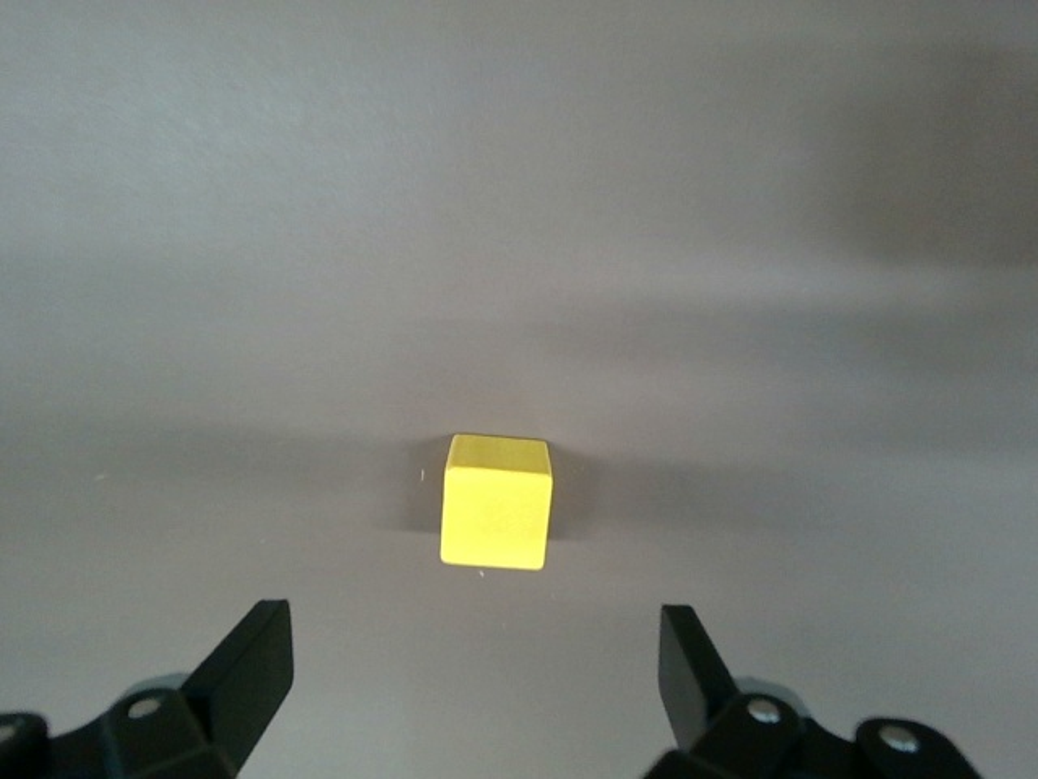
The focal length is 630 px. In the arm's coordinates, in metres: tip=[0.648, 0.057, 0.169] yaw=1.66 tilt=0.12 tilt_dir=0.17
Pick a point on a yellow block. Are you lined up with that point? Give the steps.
Yellow block: pixel (495, 477)
Where the gripper would land: (494, 446)
Error right in the picture ≈ 0.001 m
Error up in the picture ≈ -0.007 m
Picture right, in the arm's axes = (cos(yaw), sin(yaw)) = (cos(1.66), sin(1.66)) = (-0.089, 0.996)
Picture up, in the arm's axes = (-sin(yaw), cos(yaw)) = (-0.996, -0.089)
Move = error right × picture right + error up × picture up = 0.001 × (-0.089, 0.996) + (-0.007) × (-0.996, -0.089) = (0.007, 0.002) m
Goal = tip + move = (0.648, 0.057) + (0.007, 0.002) = (0.655, 0.059) m
Distance to move = √(0.007² + 0.002²) = 0.007 m
Lined up (within 0.02 m)? 0.007 < 0.02, so yes
